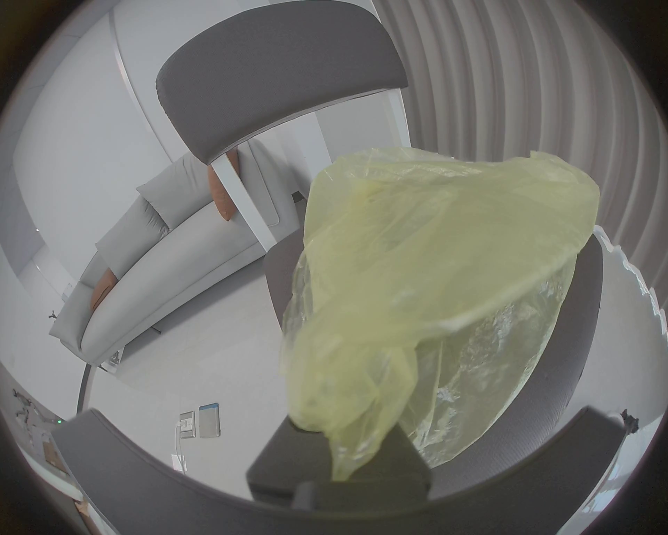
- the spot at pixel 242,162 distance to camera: 62.3 cm
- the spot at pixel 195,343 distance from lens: 78.6 cm
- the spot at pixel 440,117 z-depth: 107.1 cm
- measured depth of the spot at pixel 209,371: 65.8 cm
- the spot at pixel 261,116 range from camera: 18.7 cm
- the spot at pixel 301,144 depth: 70.7 cm
